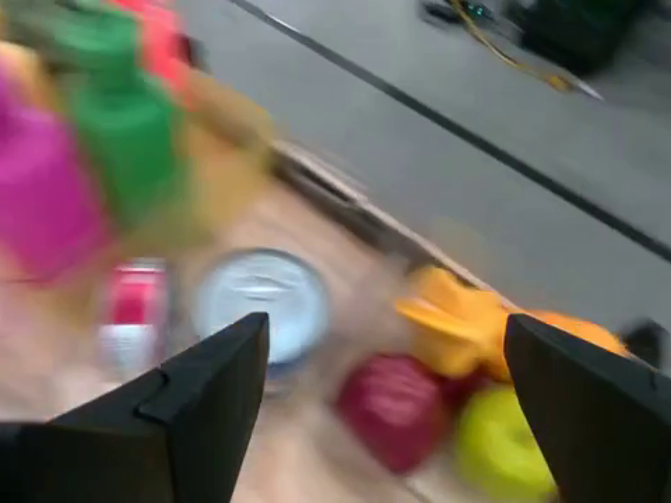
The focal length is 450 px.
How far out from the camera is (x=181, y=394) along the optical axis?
0.216 feet

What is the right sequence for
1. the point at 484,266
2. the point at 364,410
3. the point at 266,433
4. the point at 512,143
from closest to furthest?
the point at 364,410 → the point at 266,433 → the point at 484,266 → the point at 512,143

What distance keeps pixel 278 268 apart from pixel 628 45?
3.21 metres

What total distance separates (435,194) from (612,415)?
172.8 centimetres

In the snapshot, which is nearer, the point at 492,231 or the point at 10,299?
the point at 10,299

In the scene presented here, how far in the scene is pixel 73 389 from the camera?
0.33 m

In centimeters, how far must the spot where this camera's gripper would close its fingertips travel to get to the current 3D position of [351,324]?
28.2

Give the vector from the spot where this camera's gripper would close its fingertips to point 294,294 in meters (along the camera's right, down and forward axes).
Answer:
(-0.041, 0.010, 0.200)

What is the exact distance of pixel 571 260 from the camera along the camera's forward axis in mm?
1630

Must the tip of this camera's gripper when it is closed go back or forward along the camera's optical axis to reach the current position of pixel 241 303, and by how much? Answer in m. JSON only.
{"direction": "forward", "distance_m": 0.191}

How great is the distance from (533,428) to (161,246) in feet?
1.09

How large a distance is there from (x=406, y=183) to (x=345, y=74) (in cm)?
72.8

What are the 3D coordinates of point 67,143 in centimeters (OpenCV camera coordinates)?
(-17.2, -7.0, 29.5)

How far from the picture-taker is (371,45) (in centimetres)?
234.6

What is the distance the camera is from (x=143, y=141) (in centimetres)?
31.6

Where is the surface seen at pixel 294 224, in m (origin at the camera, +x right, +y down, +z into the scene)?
(-0.040, -0.026, 0.442)

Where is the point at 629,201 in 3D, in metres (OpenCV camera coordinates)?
(1.229, -0.207, 1.862)

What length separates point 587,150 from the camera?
2038mm

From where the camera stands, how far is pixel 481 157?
191.3cm

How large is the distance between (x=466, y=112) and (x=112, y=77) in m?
2.03

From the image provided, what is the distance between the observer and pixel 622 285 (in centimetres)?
159.1

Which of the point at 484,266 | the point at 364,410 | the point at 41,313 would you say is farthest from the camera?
the point at 484,266

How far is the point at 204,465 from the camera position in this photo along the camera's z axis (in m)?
0.07

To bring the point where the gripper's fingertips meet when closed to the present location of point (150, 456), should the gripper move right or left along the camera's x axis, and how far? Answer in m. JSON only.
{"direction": "left", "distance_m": 0.036}

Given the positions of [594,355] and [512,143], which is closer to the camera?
[594,355]

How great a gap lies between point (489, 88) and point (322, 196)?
6.866ft

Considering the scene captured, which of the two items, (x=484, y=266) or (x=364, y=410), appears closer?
(x=364, y=410)
